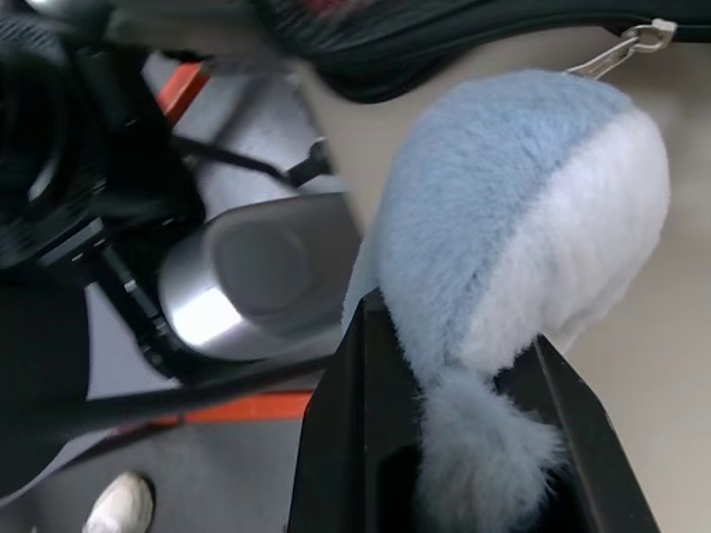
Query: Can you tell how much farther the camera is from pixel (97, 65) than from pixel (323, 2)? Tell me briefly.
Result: by 10.9 cm
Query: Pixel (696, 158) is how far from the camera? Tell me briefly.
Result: About 16.7 cm from the camera.
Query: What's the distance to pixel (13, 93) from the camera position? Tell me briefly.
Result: The depth is 24.1 cm.
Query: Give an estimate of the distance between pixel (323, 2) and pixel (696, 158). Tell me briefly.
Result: Roughly 12.8 cm.
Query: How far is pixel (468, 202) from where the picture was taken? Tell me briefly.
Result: It's 6.7 cm away.
